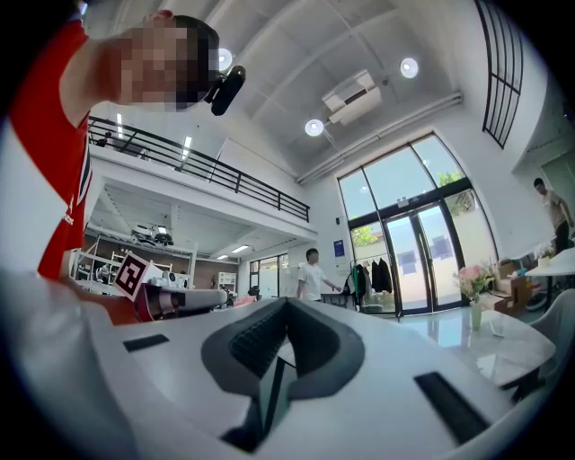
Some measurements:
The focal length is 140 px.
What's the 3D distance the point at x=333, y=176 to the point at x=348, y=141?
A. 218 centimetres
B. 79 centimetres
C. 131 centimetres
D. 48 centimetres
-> C
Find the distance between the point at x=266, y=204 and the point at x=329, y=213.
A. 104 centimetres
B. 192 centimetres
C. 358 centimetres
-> B
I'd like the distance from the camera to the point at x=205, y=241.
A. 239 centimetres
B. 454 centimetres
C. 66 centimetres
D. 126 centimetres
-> B
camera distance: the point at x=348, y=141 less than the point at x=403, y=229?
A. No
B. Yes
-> A
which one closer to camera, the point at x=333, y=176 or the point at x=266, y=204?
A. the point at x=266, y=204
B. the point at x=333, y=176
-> A
